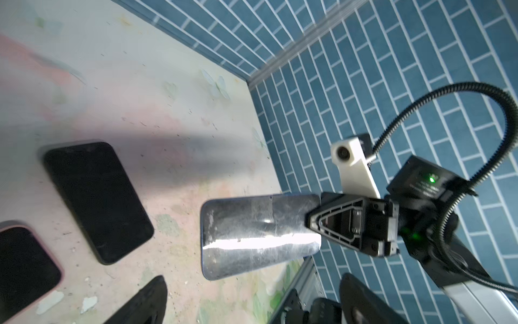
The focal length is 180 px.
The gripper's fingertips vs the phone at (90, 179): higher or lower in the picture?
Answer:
lower
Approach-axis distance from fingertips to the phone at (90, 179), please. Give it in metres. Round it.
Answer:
0.16 metres
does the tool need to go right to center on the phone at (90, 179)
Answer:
no
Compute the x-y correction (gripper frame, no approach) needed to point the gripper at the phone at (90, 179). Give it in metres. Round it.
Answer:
left by 0.21 metres, down by 0.02 metres
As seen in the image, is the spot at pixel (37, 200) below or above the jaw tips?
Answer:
above
